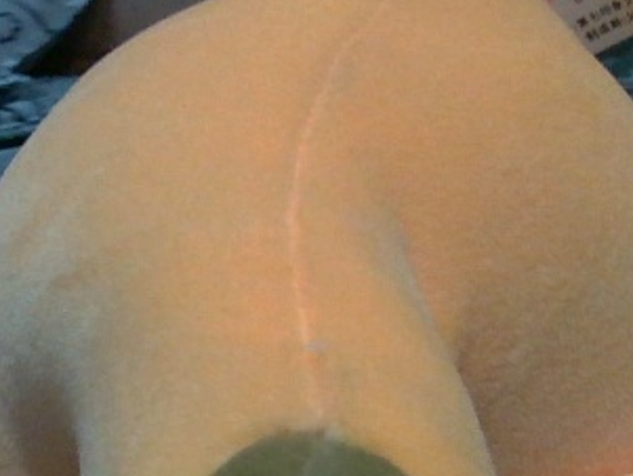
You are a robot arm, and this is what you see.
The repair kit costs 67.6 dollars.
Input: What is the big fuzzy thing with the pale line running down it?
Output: It looks like a yellow-orange plush toy with a seam, seen very close up.
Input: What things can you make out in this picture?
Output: A fuzzy yellow-orange plush item, a dark green rounded shape, some dark bluish-grey material and a pale piece with printed characters.
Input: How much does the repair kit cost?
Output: 67.6 dollars
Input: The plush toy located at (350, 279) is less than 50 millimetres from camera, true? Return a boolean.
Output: False
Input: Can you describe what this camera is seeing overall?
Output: A soft, fuzzy yellow-orange object, which looks like a plush toy, fills nearly the whole view, with a pale seam running down its middle. A dark green rounded shape sits at the bottom edge. Behind it, there is some dark bluish-grey material at the upper left and a pale printed label or card at the upper right.
